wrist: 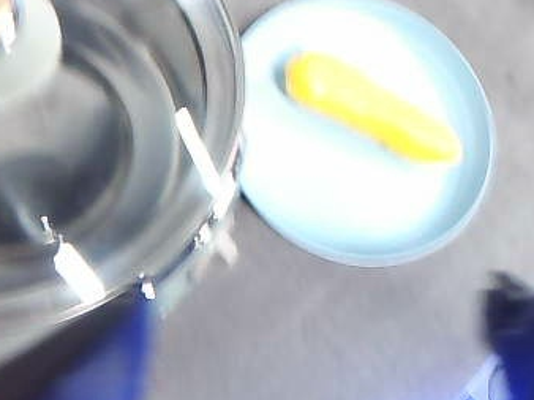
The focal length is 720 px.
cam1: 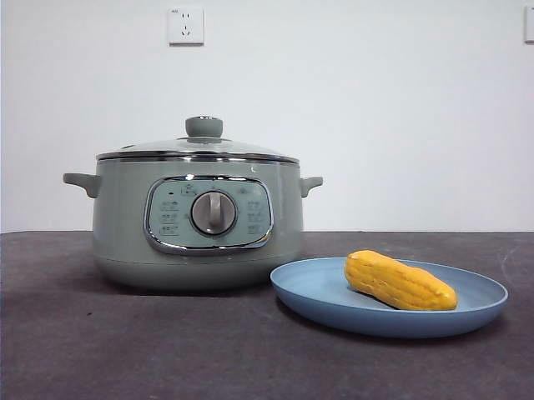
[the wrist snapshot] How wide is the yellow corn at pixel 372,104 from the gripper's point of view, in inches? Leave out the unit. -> 1.4
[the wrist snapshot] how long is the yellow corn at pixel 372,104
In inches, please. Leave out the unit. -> 5.4
